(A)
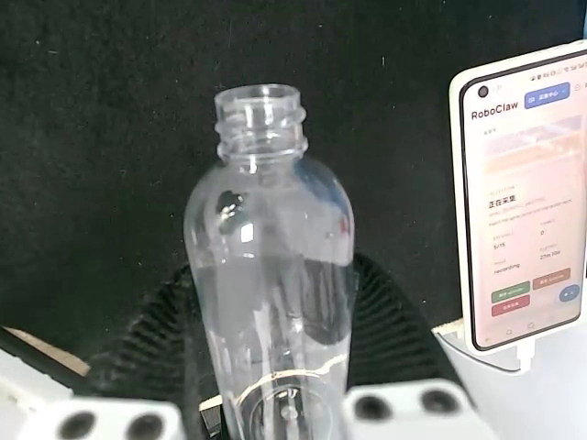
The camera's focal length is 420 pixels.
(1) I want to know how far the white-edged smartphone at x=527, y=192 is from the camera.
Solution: 211 mm
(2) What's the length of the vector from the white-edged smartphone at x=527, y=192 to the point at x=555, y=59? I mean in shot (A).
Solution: 63 mm
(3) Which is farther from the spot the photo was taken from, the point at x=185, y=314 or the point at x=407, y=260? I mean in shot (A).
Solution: The point at x=407, y=260
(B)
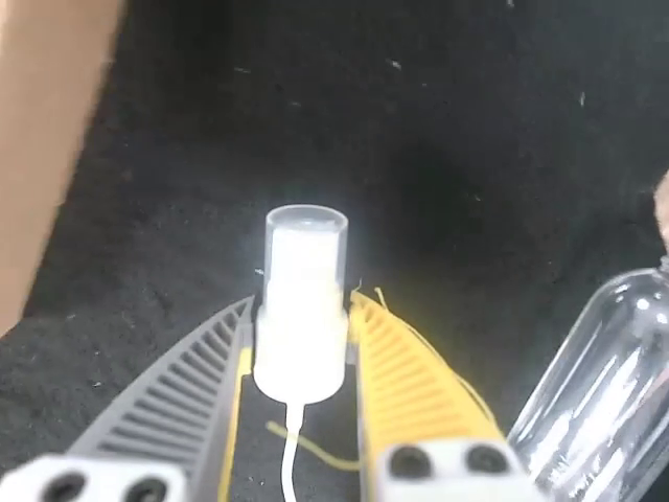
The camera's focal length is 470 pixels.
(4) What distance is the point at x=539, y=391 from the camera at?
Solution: 178 mm
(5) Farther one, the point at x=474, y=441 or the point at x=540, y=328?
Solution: The point at x=540, y=328
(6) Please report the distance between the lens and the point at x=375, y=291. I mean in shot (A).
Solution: 112 mm
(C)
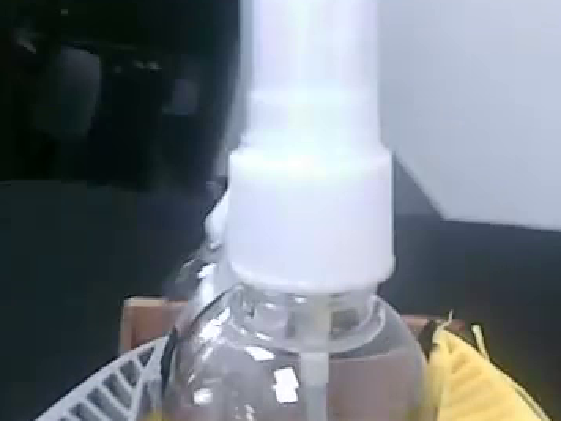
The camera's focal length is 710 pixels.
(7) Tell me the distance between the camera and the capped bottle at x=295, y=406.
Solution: 105 mm
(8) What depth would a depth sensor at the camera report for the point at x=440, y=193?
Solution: 1371 mm
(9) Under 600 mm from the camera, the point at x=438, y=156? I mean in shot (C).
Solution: No
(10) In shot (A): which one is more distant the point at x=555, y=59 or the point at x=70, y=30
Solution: The point at x=555, y=59
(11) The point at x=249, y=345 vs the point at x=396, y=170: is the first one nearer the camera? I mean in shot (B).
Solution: Yes
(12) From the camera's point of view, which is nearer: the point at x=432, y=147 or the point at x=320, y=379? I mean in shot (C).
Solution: The point at x=320, y=379
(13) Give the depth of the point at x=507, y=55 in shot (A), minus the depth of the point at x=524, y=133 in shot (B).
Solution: 39 mm
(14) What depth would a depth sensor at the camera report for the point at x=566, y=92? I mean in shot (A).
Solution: 195 mm
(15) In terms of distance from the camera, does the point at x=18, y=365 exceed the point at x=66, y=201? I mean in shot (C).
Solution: No
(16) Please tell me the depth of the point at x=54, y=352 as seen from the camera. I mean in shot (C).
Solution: 336 mm
